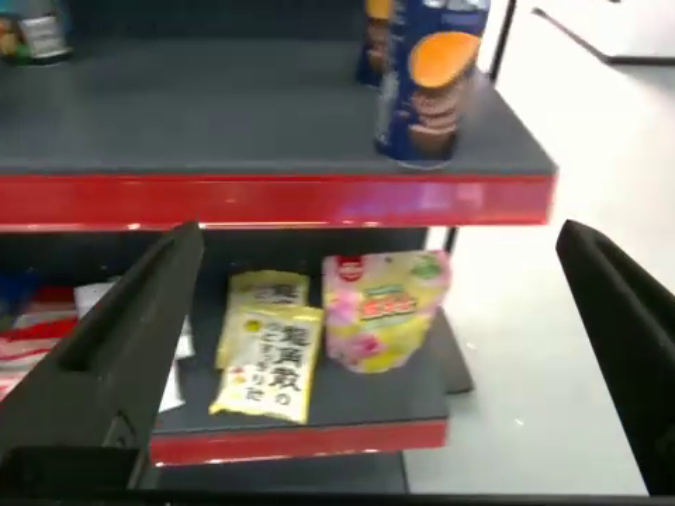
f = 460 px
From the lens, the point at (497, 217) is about 14 inches away.
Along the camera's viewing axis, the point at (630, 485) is 44 inches out.
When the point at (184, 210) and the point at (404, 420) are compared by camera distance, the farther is the point at (404, 420).
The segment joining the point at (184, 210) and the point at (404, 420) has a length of 18 inches.
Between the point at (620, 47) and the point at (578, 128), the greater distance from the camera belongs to the point at (620, 47).
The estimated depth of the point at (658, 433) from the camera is 3 inches.
